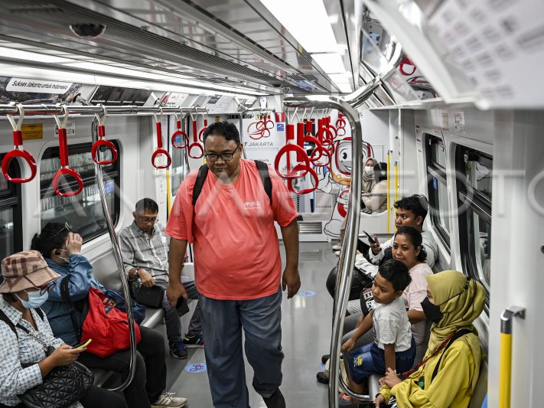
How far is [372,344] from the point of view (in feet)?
11.3

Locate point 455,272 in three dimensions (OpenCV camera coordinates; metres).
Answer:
(0.93, 0.34, 2.66)

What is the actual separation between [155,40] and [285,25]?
1.85ft

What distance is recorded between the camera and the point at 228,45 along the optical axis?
2143mm

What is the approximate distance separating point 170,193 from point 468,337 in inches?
220

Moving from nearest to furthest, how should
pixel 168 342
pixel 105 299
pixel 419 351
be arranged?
1. pixel 419 351
2. pixel 105 299
3. pixel 168 342

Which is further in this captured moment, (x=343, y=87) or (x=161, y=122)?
(x=161, y=122)

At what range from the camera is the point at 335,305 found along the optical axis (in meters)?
2.21

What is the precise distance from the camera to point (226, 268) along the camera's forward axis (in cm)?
354

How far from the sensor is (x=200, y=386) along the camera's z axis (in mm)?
4498

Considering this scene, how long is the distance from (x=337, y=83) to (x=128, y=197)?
345 cm

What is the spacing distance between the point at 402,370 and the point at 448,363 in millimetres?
811

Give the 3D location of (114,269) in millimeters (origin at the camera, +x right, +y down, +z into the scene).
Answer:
(-1691, 707, 5931)

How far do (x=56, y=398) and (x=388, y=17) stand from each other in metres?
2.69

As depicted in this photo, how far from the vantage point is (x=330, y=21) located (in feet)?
5.55

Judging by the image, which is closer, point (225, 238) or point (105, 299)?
point (225, 238)

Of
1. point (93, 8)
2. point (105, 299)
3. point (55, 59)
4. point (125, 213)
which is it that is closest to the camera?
point (93, 8)

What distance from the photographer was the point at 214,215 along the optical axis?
11.6ft

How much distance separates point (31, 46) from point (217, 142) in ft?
4.31

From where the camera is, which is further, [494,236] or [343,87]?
[343,87]

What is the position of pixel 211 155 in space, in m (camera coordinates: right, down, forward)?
(-0.38, -0.31, 3.41)

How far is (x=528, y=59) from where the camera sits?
20.6 inches

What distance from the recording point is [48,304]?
3672mm
